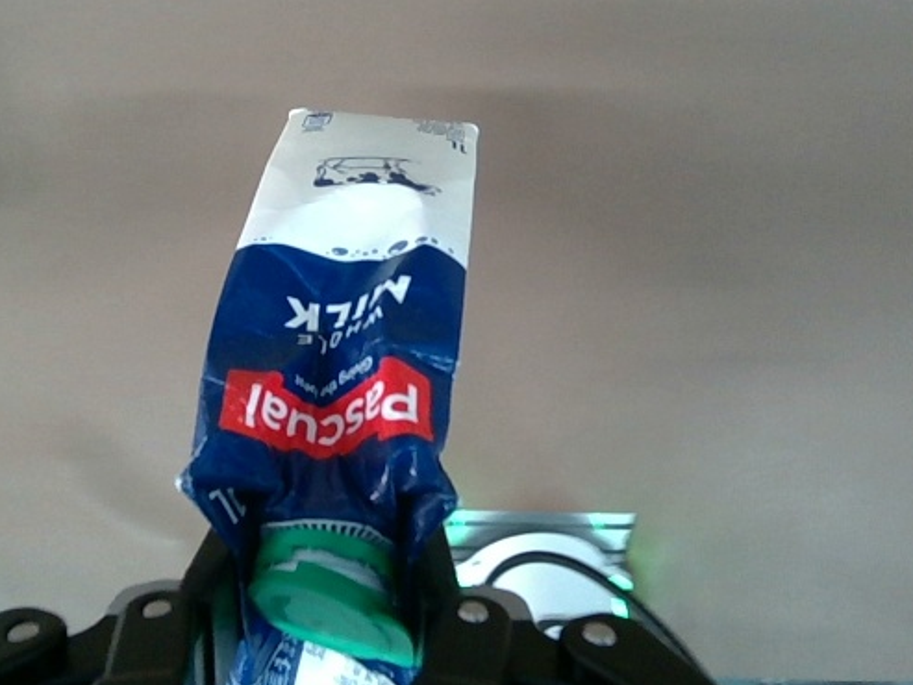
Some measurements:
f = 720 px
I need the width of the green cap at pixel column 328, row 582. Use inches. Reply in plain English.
Edge to edge, the green cap at pixel column 328, row 582 spans 1.0 in.

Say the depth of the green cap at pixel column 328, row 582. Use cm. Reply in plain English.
The green cap at pixel column 328, row 582 sits 12.9 cm from the camera.

